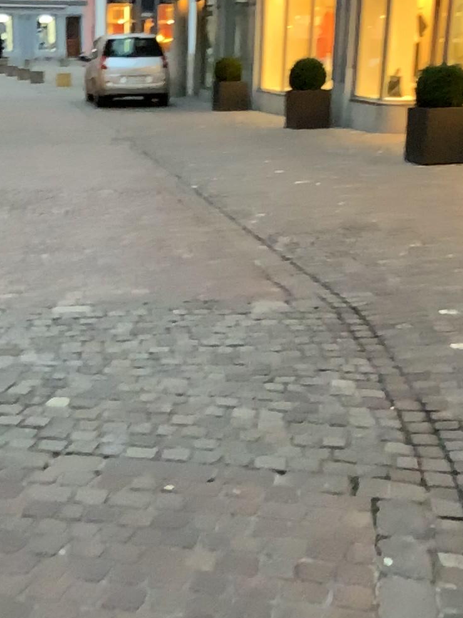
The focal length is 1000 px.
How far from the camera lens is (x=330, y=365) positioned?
4.35m

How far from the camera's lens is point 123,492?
298 centimetres

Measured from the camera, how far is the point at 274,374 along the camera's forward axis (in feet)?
13.7

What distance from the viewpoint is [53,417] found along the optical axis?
360 cm

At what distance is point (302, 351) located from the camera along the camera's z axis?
4.53m

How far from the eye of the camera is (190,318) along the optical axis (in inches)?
197

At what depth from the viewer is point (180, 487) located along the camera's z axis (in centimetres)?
303

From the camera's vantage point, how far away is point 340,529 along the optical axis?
281 centimetres

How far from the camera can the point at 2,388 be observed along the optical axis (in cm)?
389
